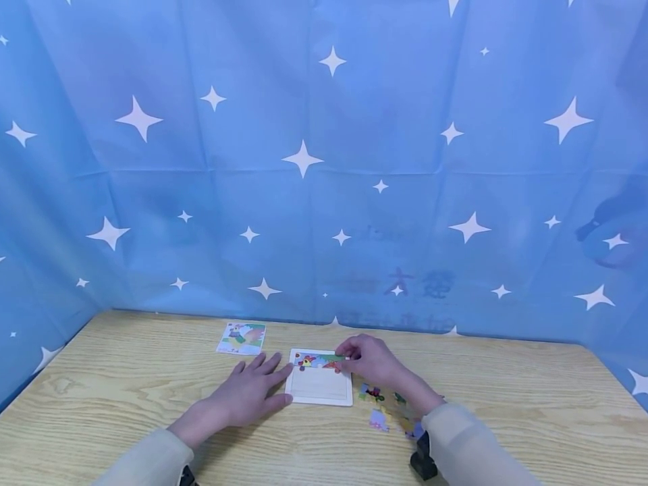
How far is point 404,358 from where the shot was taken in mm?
588

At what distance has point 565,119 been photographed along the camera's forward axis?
44.9 centimetres

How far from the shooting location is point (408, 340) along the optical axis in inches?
25.11

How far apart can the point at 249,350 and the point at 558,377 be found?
555 mm

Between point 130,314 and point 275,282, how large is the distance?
314mm

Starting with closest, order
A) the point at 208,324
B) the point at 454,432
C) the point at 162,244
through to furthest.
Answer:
the point at 454,432
the point at 162,244
the point at 208,324

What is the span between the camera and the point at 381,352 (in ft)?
1.67

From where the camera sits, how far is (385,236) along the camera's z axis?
0.56 metres

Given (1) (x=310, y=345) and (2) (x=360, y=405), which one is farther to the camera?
(1) (x=310, y=345)

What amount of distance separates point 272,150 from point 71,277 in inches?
17.31

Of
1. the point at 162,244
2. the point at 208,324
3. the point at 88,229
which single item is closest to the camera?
the point at 88,229

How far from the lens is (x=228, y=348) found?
0.58 meters

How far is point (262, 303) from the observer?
627 millimetres

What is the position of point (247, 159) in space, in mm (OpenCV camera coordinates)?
(-119, -143, 491)

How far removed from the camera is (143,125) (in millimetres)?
444

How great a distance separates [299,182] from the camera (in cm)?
51.6

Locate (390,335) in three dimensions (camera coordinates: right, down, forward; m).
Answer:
(0.135, 0.208, 0.648)

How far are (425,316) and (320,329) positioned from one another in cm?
21.2

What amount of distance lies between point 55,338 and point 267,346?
38.0 centimetres

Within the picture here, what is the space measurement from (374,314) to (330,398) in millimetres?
196

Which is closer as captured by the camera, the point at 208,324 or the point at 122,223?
the point at 122,223

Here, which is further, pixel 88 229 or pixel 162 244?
pixel 162 244

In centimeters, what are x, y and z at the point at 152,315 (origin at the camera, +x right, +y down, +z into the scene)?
(-35.0, 16.4, 64.0)
